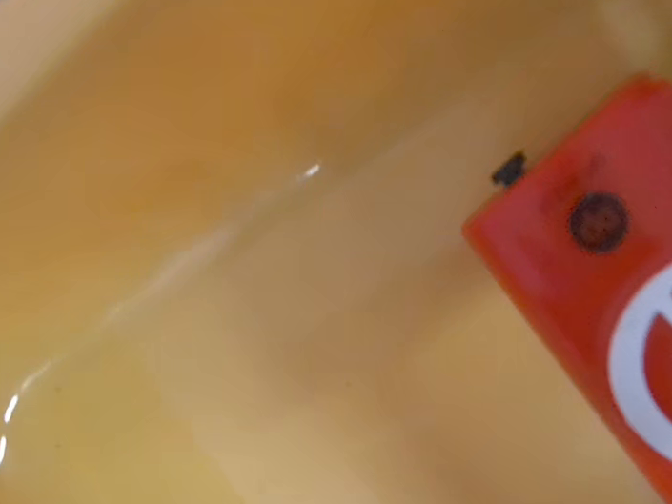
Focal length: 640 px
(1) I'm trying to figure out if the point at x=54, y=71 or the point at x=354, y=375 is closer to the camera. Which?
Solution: the point at x=54, y=71
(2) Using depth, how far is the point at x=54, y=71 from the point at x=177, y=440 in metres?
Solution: 0.105 metres
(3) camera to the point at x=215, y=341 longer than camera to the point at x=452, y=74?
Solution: yep
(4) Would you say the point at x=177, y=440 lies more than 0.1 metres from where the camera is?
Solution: yep
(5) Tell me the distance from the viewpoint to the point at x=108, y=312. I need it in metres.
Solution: 0.156 metres
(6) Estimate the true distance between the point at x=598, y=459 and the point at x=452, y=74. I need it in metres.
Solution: 0.079 metres
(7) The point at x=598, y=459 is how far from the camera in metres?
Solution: 0.128 metres
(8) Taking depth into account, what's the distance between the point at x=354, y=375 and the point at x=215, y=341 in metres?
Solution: 0.034 metres
